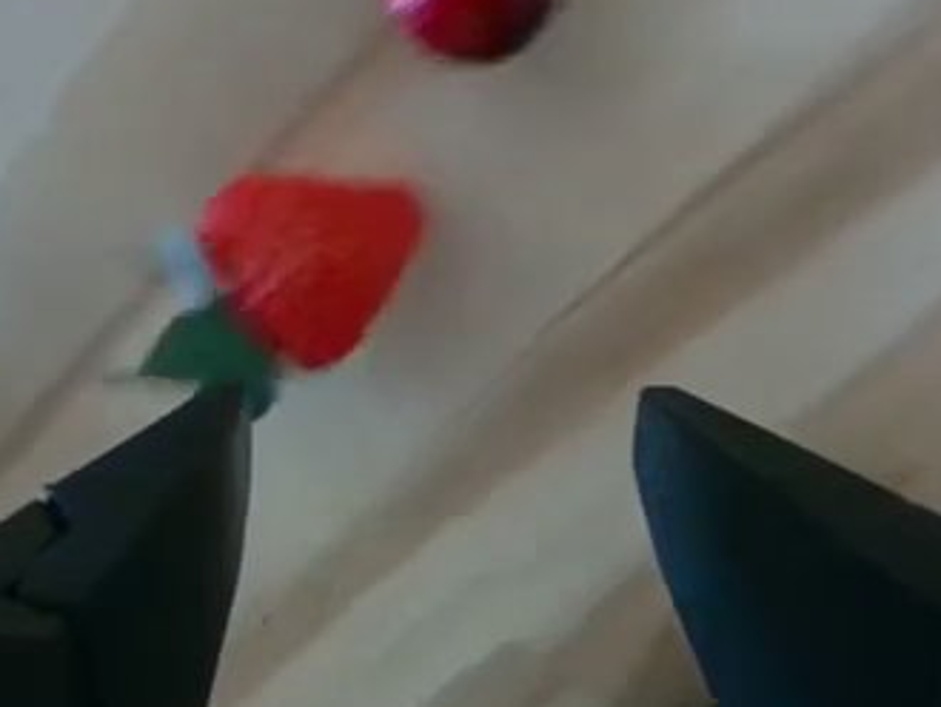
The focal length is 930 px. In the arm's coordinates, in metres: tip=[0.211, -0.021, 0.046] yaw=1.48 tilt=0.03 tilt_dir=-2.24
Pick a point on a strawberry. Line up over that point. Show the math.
Strawberry: at (306, 269)
Going straight down, the gripper lands at: (430, 281)
Offset right in the picture ~ -0.019 m
Offset up in the picture ~ 0.010 m
Picture right, in the arm's axes = (cos(yaw), sin(yaw)) = (cos(1.48), sin(1.48)) = (0.091, 0.996)
Picture up, in the arm's axes = (-sin(yaw), cos(yaw)) = (-0.996, 0.091)
Move = offset right * picture right + offset up * picture up = -0.019 * (0.091, 0.996) + 0.010 * (-0.996, 0.091) = (-0.012, -0.018) m
Goal = tip + move = (0.211, -0.021) + (-0.012, -0.018) = (0.199, -0.039) m
Length of the move = sqrt((-0.012)**2 + (-0.018)**2) = 0.022 m
Already lined up (within 0.02 m)? 0.022 >= 0.02, so no
